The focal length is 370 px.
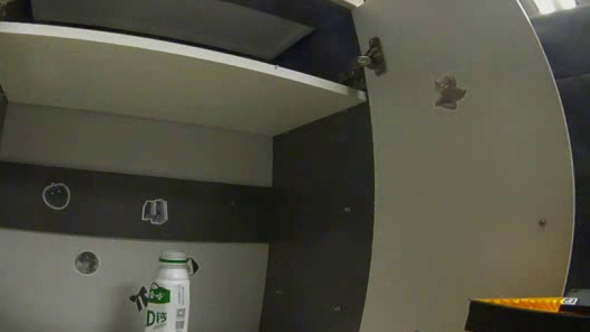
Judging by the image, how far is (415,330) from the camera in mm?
363

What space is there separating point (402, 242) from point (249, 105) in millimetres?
311

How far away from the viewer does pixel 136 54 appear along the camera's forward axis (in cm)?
35.0

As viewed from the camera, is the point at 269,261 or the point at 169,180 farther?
the point at 269,261

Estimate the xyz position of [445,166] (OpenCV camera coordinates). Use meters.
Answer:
(0.174, 0.000, 0.383)

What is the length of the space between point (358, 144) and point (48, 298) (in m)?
0.55

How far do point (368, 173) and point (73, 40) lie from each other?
406 millimetres

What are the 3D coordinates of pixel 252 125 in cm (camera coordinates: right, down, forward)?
(-7.3, -8.2, 63.6)

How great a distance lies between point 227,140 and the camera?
65.2 centimetres

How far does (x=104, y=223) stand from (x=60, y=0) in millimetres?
423

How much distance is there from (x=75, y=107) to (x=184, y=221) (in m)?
0.29

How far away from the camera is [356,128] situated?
52.4cm

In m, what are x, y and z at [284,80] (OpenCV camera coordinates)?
(-0.008, -0.121, 0.447)

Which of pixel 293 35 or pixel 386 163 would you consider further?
pixel 293 35

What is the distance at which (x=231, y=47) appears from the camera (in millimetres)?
647

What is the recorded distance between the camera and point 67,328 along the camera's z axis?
17.26 inches

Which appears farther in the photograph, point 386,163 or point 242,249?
point 242,249

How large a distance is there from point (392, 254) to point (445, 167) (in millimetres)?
132

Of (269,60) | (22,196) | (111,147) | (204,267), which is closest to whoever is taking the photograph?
(22,196)

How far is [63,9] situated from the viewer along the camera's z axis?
440 mm

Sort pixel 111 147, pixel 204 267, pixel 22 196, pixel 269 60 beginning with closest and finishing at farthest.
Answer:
pixel 22 196 < pixel 111 147 < pixel 204 267 < pixel 269 60

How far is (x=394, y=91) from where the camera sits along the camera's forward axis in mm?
454

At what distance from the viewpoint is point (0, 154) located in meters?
0.41
